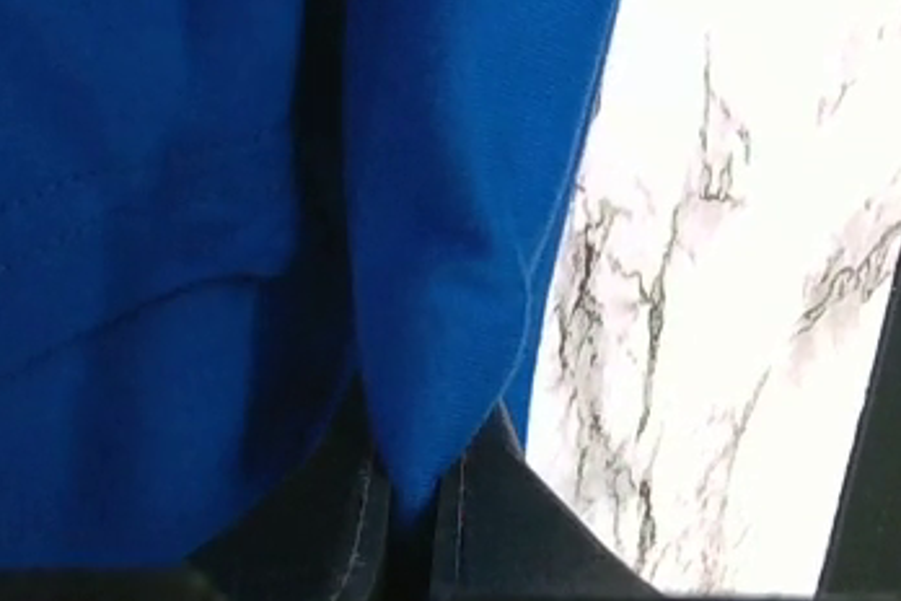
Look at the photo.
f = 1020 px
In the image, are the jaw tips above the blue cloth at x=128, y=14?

Nope.

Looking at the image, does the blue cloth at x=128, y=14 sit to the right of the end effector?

Nope.

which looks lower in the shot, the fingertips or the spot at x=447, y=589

The spot at x=447, y=589.

